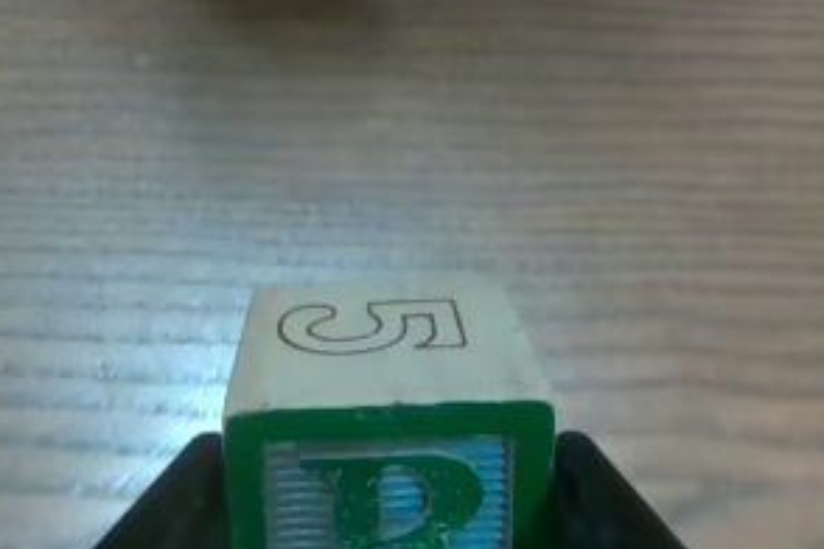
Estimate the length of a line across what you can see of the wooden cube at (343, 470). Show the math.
Actual size ≈ 2.9 cm
Endpoints: (229, 478), (551, 457)
Size in pixels = √((551 - 229)² + (478 - 457)²) = 323 px
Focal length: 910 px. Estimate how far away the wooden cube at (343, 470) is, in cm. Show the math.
Distance from the camera = focal length · actual size / size in pixels = 910 · 2.9 / 323 = 8.2 cm
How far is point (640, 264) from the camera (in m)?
0.201
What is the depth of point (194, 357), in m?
0.192
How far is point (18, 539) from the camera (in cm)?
19.2
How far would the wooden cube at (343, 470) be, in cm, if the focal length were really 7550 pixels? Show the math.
Distance from the camera = focal length · actual size / size in pixels = 7550 · 2.9 / 323 = 67.8 cm
